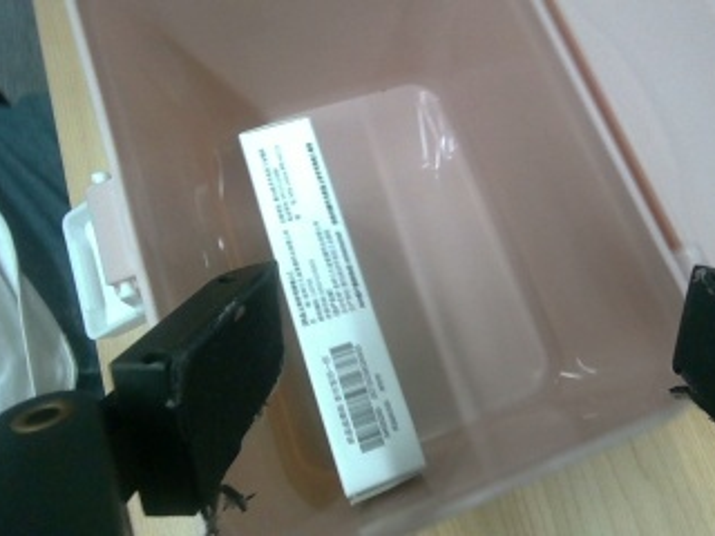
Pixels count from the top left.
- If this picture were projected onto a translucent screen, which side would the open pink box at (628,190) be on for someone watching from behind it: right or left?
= left
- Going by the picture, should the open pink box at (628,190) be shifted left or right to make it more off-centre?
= right
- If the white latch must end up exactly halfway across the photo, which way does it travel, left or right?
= right
